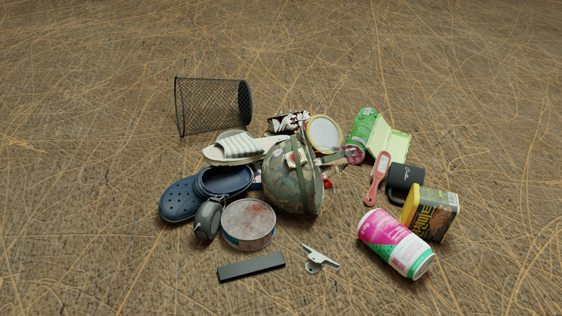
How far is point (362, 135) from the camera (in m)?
1.200
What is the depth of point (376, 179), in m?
1.079
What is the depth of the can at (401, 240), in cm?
91.2
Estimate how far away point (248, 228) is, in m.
0.944
